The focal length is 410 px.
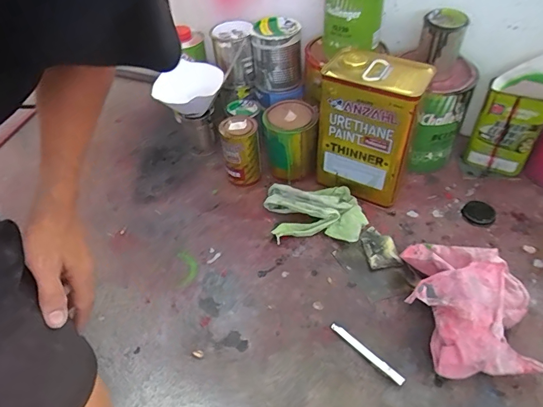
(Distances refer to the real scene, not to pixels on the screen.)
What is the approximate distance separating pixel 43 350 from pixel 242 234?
407 mm

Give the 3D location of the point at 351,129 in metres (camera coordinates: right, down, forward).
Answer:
(0.140, -0.131, 0.728)

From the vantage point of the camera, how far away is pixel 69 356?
45.3 cm

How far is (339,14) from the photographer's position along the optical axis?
2.539 feet

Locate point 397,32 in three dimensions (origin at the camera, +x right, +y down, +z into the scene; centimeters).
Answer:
(26.8, -36.5, 88.3)

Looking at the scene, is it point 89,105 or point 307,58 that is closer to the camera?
point 89,105

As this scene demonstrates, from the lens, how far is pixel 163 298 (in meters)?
0.689

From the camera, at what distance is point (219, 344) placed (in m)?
0.623

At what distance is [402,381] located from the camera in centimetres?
56.9

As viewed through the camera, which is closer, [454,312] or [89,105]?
[89,105]

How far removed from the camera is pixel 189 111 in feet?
2.880

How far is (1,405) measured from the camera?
0.394 metres

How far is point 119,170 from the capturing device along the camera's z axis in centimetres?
93.7

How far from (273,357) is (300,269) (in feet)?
0.526

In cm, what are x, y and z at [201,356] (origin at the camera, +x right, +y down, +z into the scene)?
(-10.3, 22.6, 61.0)

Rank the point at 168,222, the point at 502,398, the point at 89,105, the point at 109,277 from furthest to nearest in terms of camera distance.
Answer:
the point at 168,222 > the point at 109,277 > the point at 502,398 > the point at 89,105

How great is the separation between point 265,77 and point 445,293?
0.566 meters

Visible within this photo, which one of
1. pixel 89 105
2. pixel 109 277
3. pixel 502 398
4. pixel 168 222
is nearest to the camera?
pixel 89 105

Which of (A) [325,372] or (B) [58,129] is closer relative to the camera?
(B) [58,129]

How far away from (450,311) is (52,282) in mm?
503

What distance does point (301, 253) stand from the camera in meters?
0.738

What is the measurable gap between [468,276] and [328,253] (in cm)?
23.1

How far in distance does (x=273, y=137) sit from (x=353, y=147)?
0.156m
